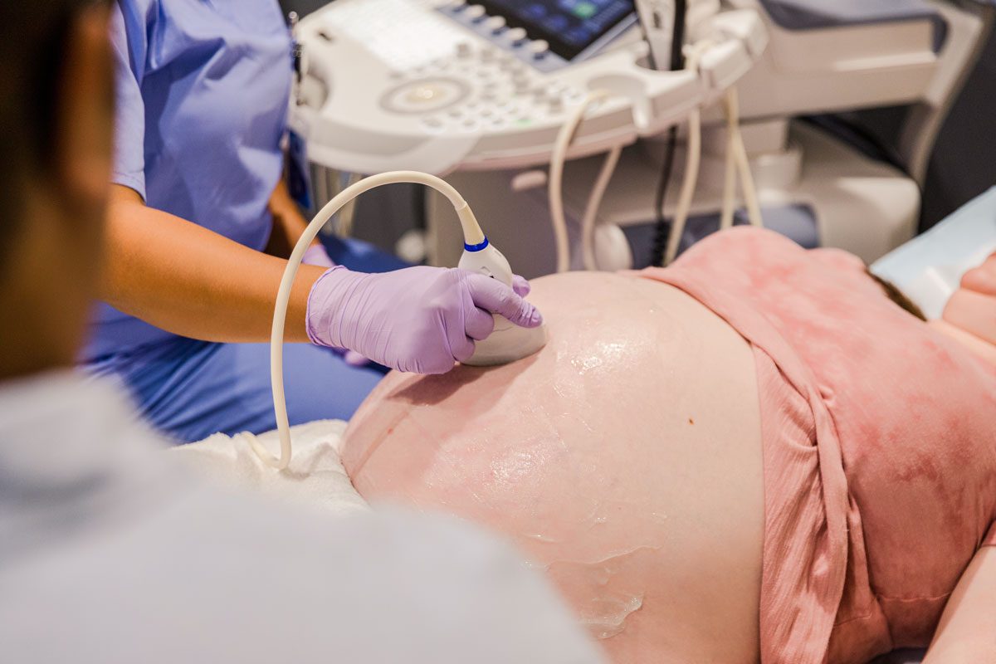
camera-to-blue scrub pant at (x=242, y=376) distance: 1381 millimeters
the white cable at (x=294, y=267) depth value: 1110 millimeters
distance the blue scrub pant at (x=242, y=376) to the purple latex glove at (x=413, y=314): 332 millimeters
